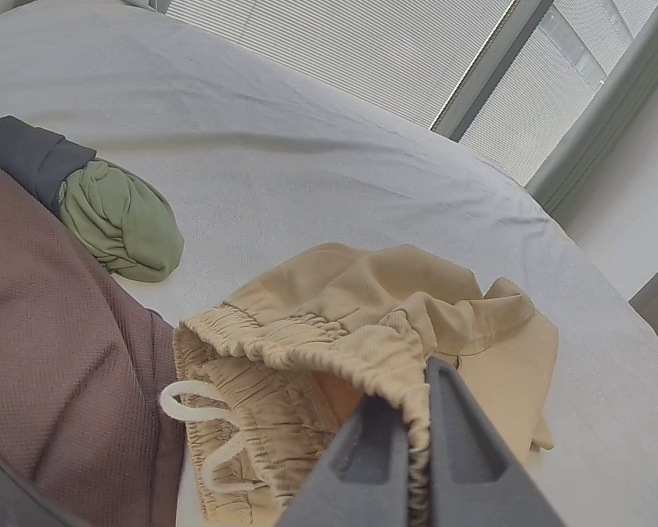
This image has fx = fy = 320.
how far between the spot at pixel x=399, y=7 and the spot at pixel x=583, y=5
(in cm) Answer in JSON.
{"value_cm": 99.0}
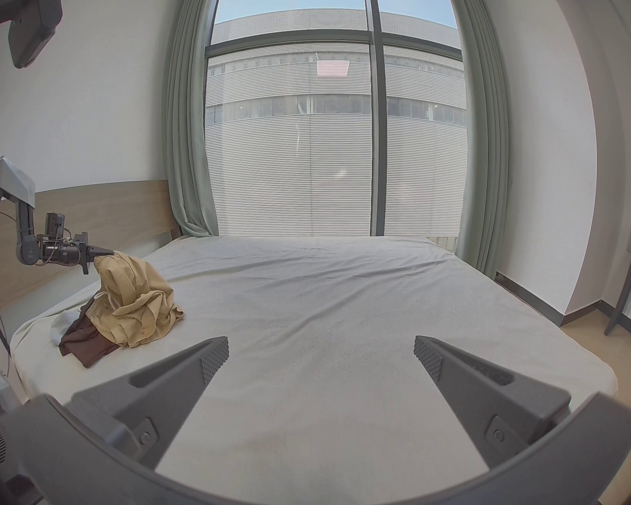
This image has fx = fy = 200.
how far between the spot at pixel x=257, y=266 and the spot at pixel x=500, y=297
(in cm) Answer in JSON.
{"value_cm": 106.0}
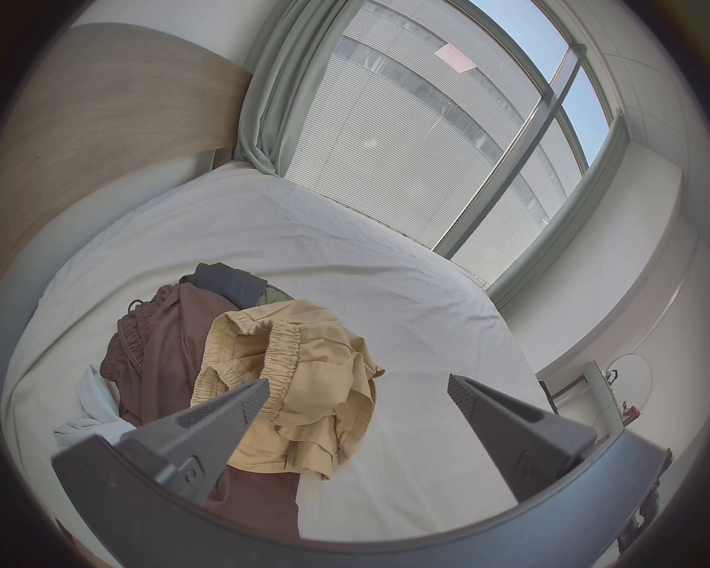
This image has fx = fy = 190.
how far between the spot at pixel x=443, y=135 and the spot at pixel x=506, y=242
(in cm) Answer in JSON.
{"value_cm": 105.6}
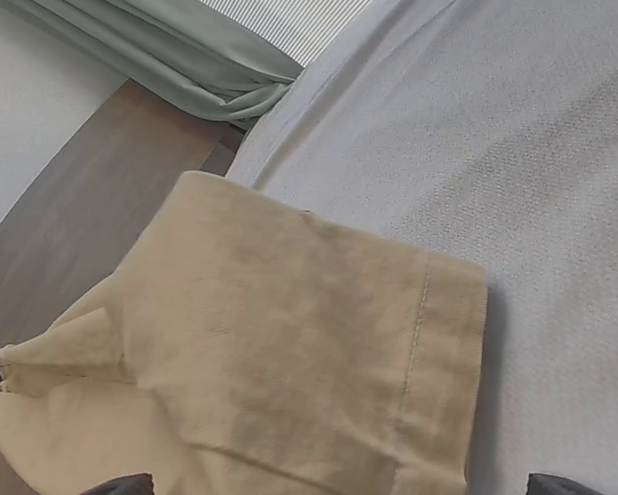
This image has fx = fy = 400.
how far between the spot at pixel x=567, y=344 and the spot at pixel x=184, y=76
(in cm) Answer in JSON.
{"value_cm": 136.6}
